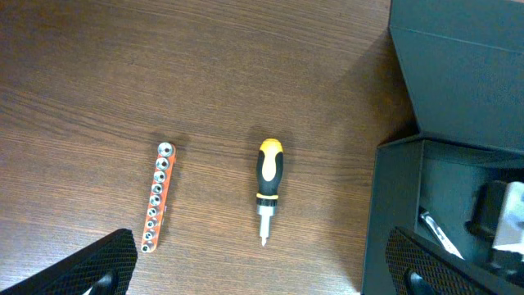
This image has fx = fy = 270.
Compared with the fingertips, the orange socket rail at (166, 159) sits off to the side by 0.105 meters to the left.
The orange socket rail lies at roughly 0.292 meters from the camera.
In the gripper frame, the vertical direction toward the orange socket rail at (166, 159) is down.
